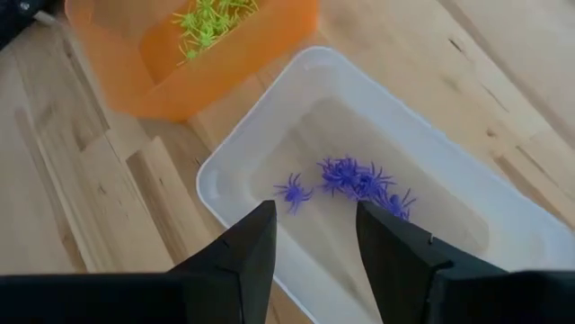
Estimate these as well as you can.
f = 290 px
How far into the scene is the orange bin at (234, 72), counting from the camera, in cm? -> About 24.4 centimetres.
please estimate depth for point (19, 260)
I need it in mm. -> About 302 millimetres.
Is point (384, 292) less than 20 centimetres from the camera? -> Yep.
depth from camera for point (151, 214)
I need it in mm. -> About 271 millimetres.
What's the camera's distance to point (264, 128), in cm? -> About 21.3 centimetres.
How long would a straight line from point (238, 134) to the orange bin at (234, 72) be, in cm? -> About 7.7 centimetres.
